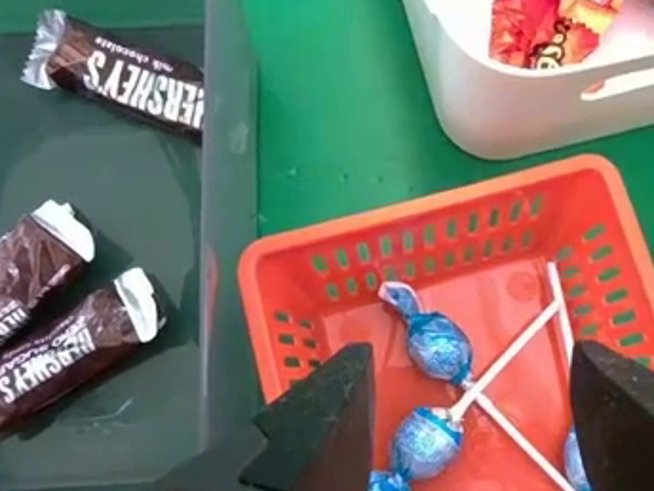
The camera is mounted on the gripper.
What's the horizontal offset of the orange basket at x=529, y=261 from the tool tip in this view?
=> Right: 3.2 cm.
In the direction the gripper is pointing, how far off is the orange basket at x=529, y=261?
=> Around 11.9 cm.
